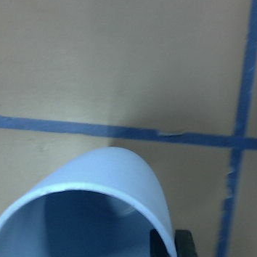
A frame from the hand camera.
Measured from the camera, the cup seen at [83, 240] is 8 inches away.
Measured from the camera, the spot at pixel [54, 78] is 11 inches away.
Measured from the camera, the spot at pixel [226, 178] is 11 inches away.
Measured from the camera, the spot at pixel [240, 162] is 11 inches away.
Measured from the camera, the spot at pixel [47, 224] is 8 inches away.
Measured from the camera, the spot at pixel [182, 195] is 11 inches away.
